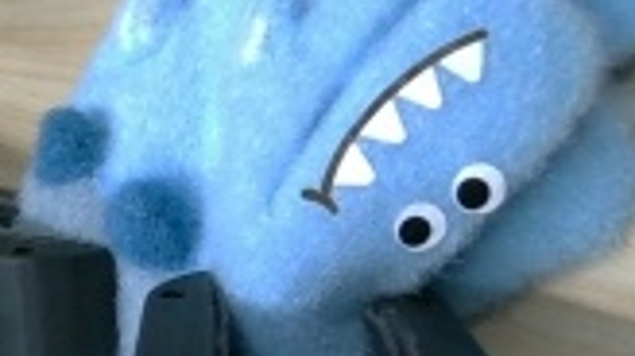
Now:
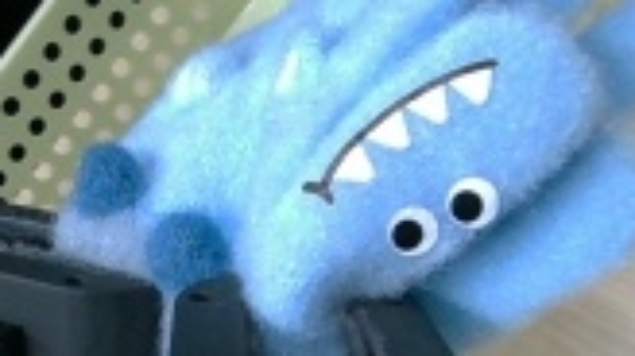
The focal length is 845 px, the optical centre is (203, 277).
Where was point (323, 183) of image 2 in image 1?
moved
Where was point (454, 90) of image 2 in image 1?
moved
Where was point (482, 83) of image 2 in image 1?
moved
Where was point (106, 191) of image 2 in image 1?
moved
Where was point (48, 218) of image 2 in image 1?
moved
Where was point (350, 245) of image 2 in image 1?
moved
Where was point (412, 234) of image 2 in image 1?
moved
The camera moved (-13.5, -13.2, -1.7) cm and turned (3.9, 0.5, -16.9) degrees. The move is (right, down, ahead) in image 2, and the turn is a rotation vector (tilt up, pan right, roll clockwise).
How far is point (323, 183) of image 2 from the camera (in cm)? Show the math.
In image 1: it moved, so can't triangulate
Depth by eye ≈ 9.3 cm
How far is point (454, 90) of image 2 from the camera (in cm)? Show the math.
In image 1: it moved, so can't triangulate
Depth by eye ≈ 8.4 cm
